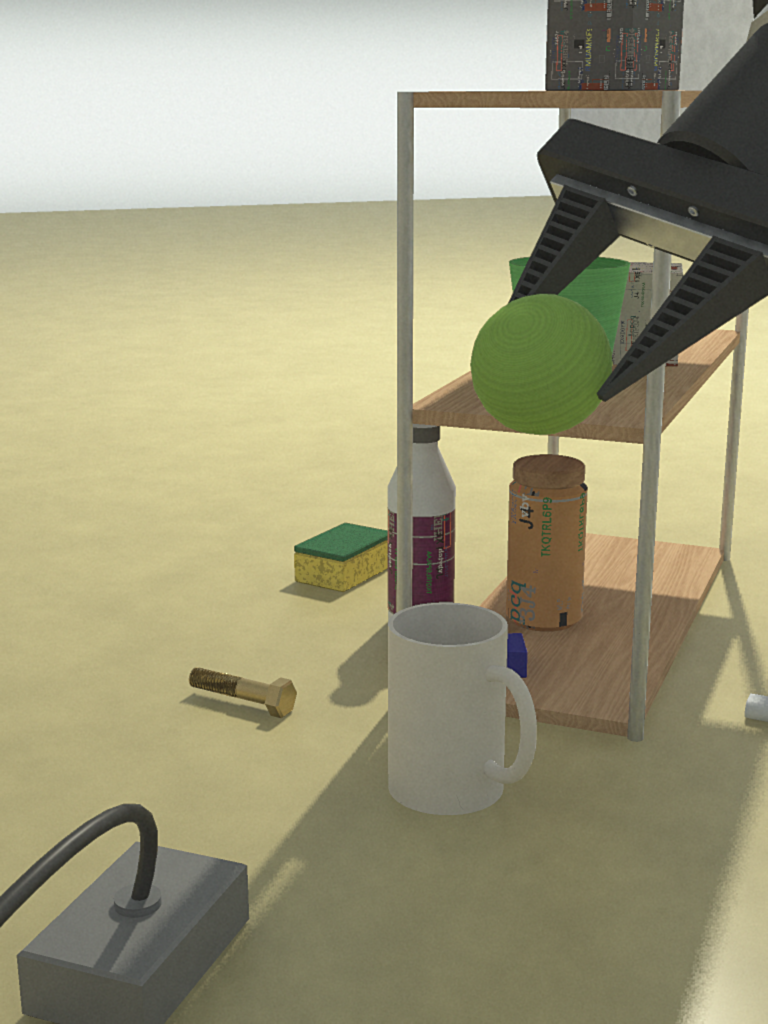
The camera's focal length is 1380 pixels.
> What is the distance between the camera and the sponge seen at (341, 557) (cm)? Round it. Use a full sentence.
The scene depth at the sponge seen at (341, 557) is 124 cm.
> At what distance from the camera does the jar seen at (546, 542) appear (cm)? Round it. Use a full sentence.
The distance from the camera to the jar seen at (546, 542) comes out to 111 cm.
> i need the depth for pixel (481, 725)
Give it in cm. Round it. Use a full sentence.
Measured from the camera, pixel (481, 725) is 86 cm away.
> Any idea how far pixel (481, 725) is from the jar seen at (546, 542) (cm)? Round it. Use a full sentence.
The segment joining pixel (481, 725) and the jar seen at (546, 542) has a length of 28 cm.
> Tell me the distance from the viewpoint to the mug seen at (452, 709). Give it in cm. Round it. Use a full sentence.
The distance from the camera to the mug seen at (452, 709) is 85 cm.
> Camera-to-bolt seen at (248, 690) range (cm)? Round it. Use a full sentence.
The camera is separated from the bolt seen at (248, 690) by 101 cm.
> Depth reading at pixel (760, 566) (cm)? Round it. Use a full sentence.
From where the picture was taken, pixel (760, 566) is about 132 cm away.
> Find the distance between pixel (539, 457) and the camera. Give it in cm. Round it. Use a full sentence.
Along the camera's viewing axis, pixel (539, 457) is 113 cm out.
